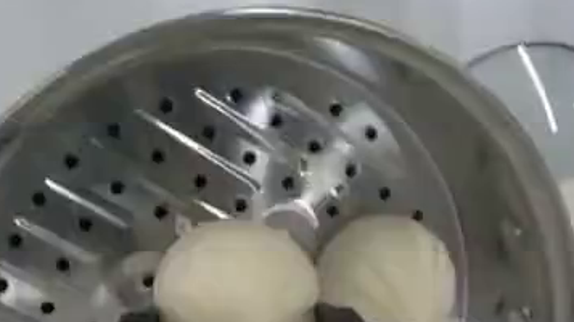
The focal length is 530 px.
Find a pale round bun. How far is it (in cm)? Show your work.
Location: (388, 276)
Edges: (336, 235), (446, 319)
Span in the image = √((446 - 336)² + (319 - 235)²) = 138 px
True span ≈ 6.5 cm
Distance from the camera = focal length · true span / span in the image = 530 · 6.5 / 138 = 25.0 cm
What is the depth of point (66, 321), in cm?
25.9
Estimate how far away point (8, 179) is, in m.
0.239
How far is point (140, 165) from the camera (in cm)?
25.5
